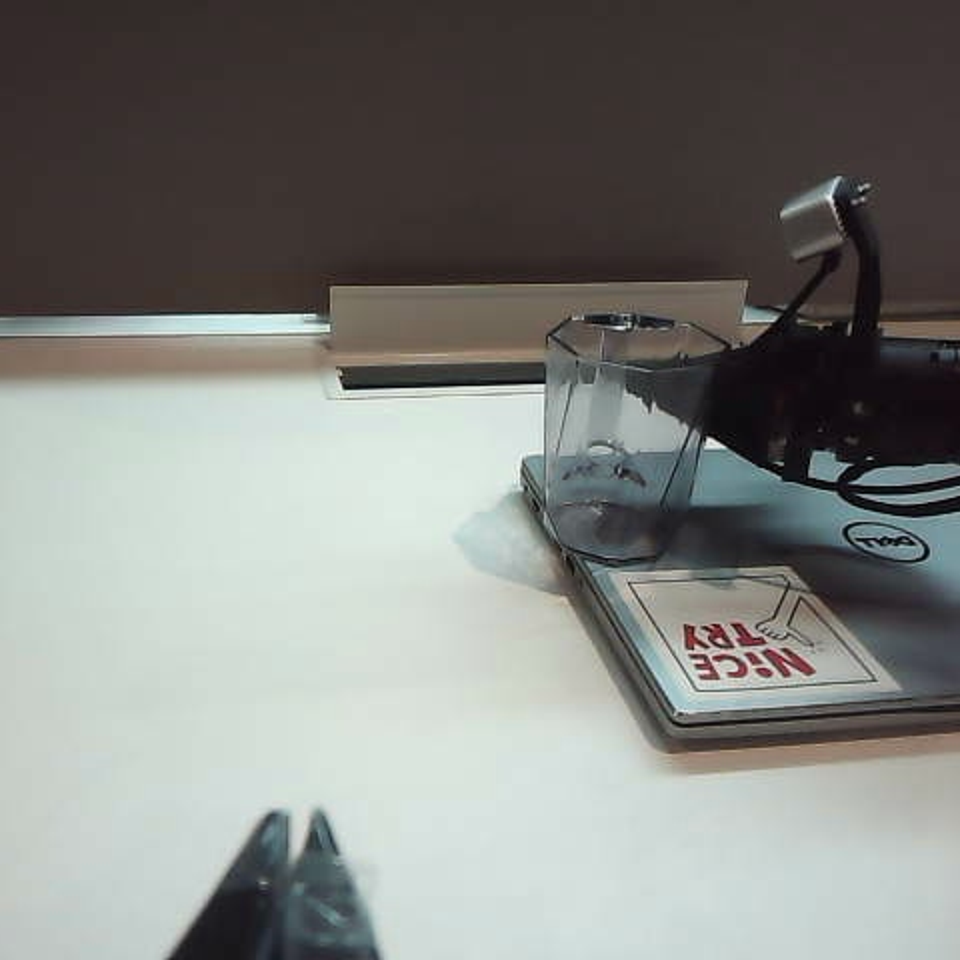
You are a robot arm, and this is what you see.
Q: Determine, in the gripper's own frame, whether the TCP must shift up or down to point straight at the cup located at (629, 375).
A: down
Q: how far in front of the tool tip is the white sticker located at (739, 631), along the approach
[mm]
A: 251
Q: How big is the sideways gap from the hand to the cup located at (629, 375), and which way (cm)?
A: right 11.6
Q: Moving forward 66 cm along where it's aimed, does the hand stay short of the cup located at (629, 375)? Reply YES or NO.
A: NO.
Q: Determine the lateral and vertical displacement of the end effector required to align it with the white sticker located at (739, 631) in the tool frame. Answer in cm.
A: right 16.0 / down 16.8
